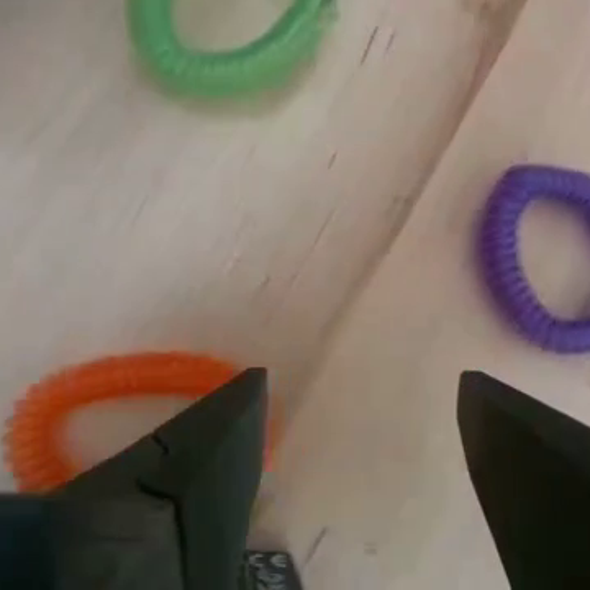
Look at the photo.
How far does the hand need to go straight ahead to be even with the springy orange coil near [151, 374] in millimetres? Reply in plain English.
Still 10 millimetres.

State the lateral offset of the springy orange coil near [151, 374] with respect to the gripper tips. Answer in millimetres. Reply in plain English.
49 millimetres left, approximately.

